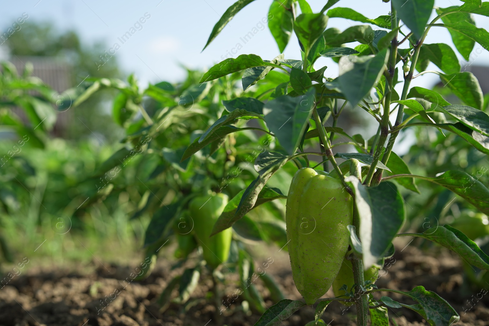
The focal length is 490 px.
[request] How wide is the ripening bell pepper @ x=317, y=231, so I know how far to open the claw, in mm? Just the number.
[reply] 57
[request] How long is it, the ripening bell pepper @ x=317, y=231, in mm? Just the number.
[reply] 122
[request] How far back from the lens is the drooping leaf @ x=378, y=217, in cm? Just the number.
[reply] 40.0
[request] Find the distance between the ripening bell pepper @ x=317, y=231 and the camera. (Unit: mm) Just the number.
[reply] 461
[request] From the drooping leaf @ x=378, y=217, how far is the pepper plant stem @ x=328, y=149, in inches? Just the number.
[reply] 4.0
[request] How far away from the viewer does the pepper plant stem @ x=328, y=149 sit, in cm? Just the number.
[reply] 48.0
